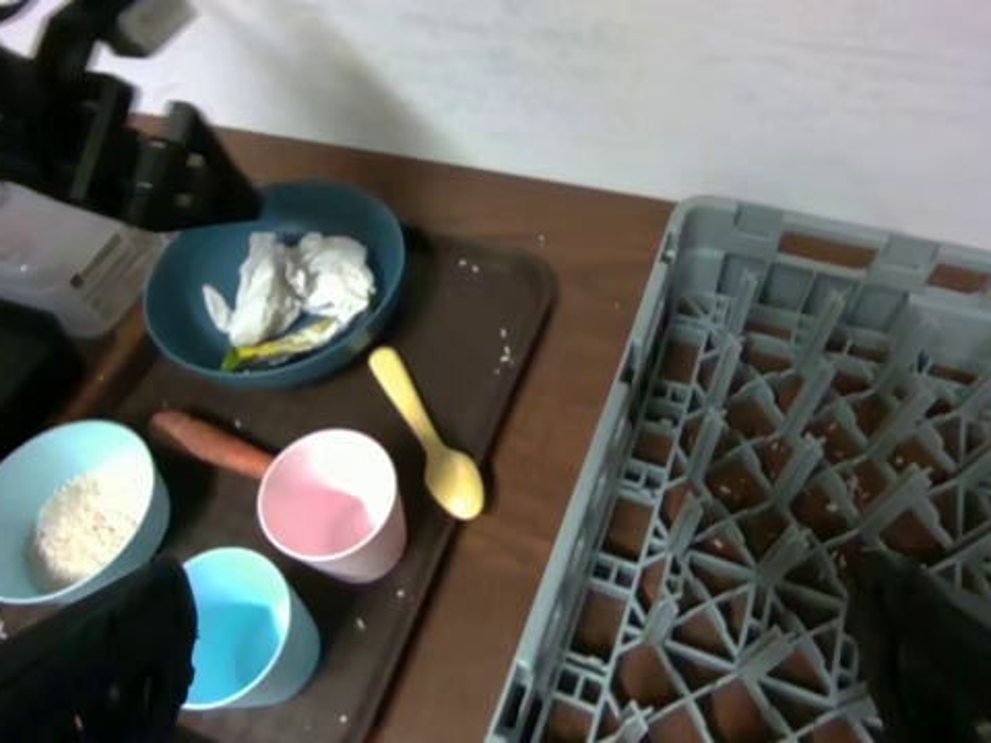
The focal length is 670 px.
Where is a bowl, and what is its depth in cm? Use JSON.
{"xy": [306, 207], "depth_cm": 56.7}
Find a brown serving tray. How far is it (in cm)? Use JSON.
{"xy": [477, 300], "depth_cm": 54.5}
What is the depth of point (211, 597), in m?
0.370
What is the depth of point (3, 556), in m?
0.423
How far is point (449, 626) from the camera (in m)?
0.408
